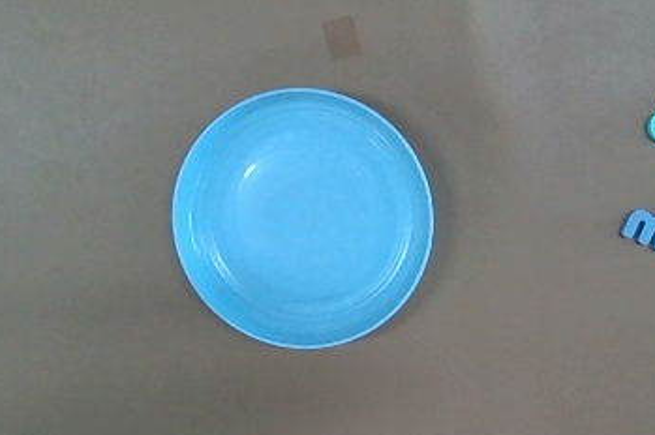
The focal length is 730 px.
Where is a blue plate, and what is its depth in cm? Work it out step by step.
Location: (303, 209)
Edge pixels: (173, 218), (432, 218)
Size in the image = 432 − 173 = 259 px
True size ≈ 19.7 cm
Distance from the camera = focal length × true size / size in the image = 730 × 19.7 / 259 = 55.5 cm
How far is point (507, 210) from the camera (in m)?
0.57
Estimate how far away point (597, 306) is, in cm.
57.3
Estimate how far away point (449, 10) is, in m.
0.55
